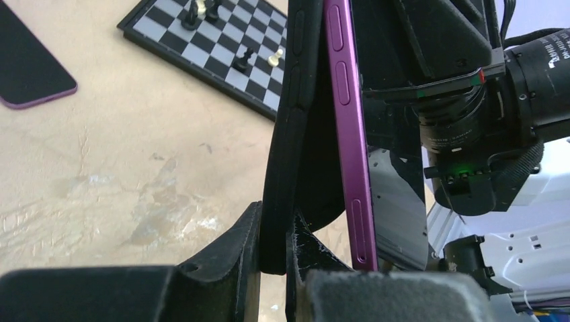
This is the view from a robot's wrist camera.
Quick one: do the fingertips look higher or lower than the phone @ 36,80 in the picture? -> lower
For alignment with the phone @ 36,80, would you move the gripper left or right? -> left
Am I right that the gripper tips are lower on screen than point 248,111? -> yes
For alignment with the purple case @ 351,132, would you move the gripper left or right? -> right
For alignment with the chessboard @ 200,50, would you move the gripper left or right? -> left
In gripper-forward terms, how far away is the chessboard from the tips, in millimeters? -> 357
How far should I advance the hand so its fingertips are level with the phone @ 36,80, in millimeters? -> 197
